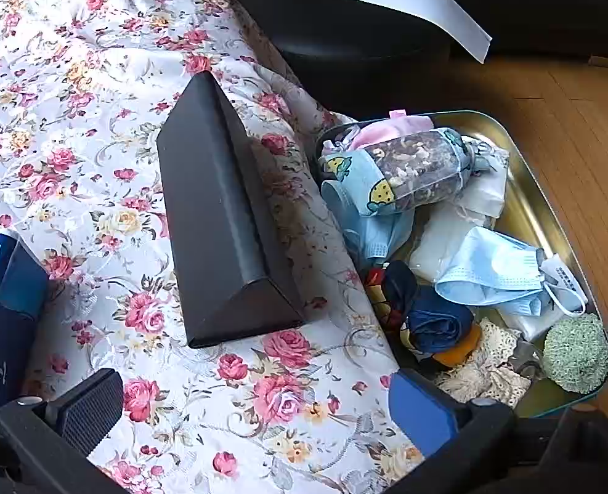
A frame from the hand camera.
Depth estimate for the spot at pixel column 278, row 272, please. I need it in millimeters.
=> Roughly 212 mm
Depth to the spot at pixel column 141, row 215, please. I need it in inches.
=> Roughly 11.2 in
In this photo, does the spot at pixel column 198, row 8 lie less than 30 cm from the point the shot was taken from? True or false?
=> False
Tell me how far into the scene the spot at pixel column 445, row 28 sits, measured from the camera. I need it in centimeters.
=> Roughly 59.5 cm
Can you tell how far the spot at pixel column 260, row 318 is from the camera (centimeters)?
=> Roughly 22.5 cm
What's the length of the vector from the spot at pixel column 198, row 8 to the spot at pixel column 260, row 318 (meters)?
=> Roughly 0.371 m
